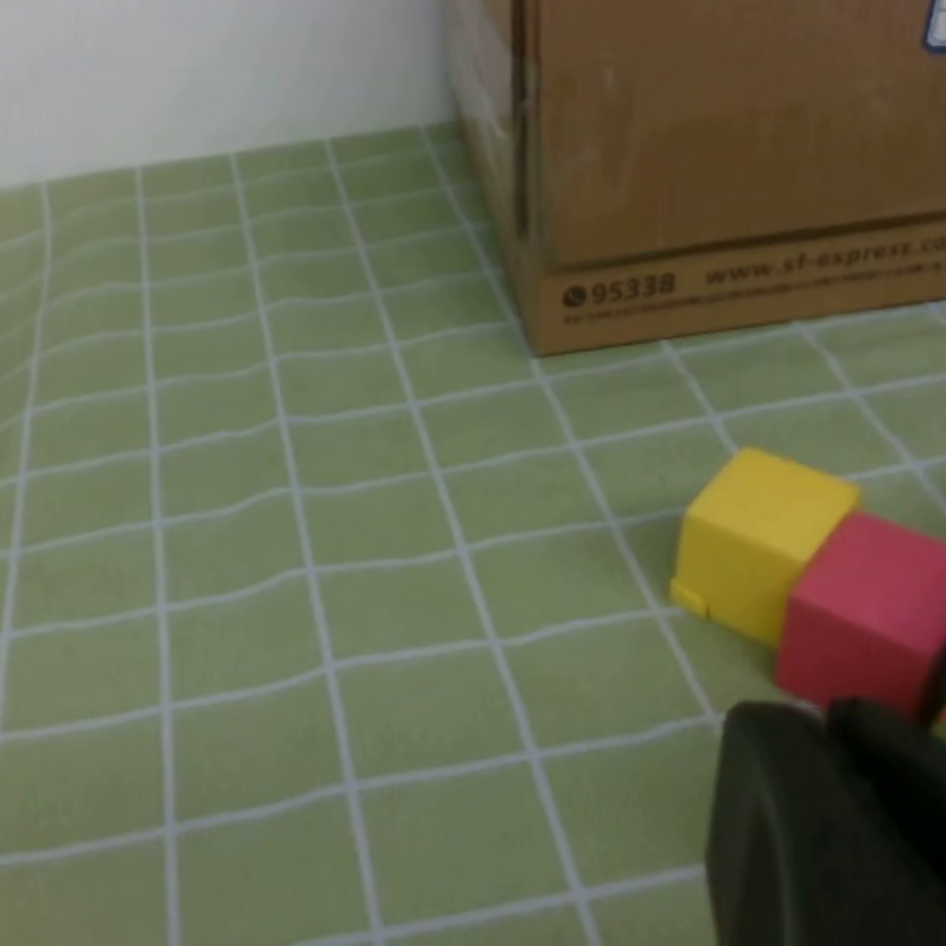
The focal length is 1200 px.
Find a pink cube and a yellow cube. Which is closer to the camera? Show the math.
Pink cube: at (875, 609), depth ≈ 29.6 cm
Yellow cube: at (770, 509), depth ≈ 32.7 cm
Compare the depths: 29.6 < 32.7
Closer: pink cube
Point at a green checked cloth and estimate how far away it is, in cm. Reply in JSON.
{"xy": [311, 652], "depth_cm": 34.9}
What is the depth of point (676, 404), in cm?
42.1
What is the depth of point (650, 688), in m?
0.328
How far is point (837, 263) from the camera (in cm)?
43.2
